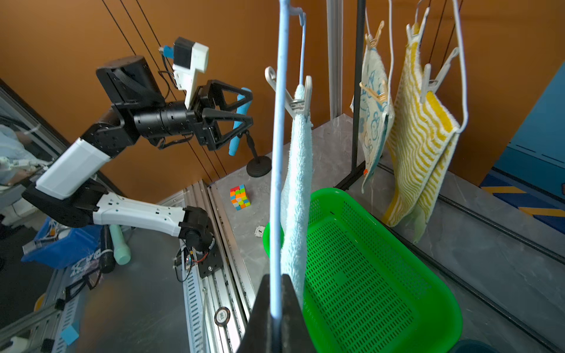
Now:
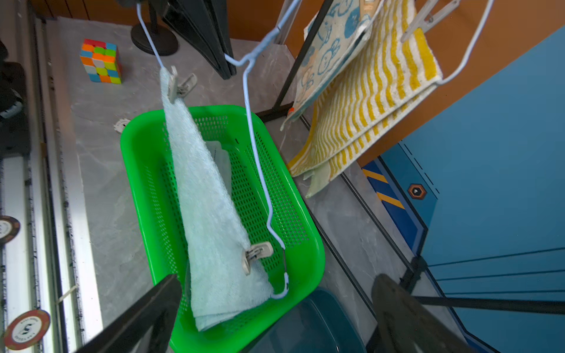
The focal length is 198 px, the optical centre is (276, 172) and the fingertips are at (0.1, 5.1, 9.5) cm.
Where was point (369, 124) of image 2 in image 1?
[428, 170]
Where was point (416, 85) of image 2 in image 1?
[443, 137]
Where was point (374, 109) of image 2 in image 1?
[425, 159]
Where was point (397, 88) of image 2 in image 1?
[432, 141]
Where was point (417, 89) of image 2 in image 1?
[446, 139]
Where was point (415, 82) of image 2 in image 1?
[441, 135]
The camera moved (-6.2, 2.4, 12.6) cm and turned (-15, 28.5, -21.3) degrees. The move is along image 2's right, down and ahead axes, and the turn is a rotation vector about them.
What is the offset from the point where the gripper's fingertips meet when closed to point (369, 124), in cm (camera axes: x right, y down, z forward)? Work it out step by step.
In image 1: (428, 170)
Lens distortion: small
Without the rotation = (428, 170) rotated by (15, -28.5, 21.3) degrees = (311, 152)
Parallax in x = 311 - 369 = -58 px
Pixels from centre = 311 - 276 = 35 px
Depth = (focal length * move right - pixels from centre * move ahead) / parallax = (198 * (-6.2) - 35 * 12.6) / (-58) = (-1227.6 - 441) / (-58) = -1668.6 / (-58) = 28.8 cm
Right of the camera: about 13.5 cm
Down from the camera: about -6.5 cm
From the fingertips = (right, down, depth) - fingertips = (13.5, -6.5, 28.8) - (0.1, 5.1, 9.5) = (13.4, -11.6, 19.3) cm
Would closing now pinch that exact spot? no
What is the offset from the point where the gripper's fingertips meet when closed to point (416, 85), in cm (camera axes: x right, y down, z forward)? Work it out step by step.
In image 1: (443, 137)
Lens distortion: small
Without the rotation = (443, 137) rotated by (15, -28.5, 21.3) degrees = (331, 132)
Parallax in x = 331 - 416 = -85 px
Pixels from centre = 331 - 276 = 55 px
Depth = (focal length * move right - pixels from centre * move ahead) / parallax = (198 * (-6.2) - 55 * 12.6) / (-85) = (-1227.6 - 693) / (-85) = -1920.6 / (-85) = 22.6 cm
Right of the camera: about 16.0 cm
Down from the camera: about -9.3 cm
From the fingertips = (right, down, depth) - fingertips = (16.0, -9.3, 22.6) - (0.1, 5.1, 9.5) = (15.9, -14.4, 13.1) cm
Would closing now pinch that exact spot? no
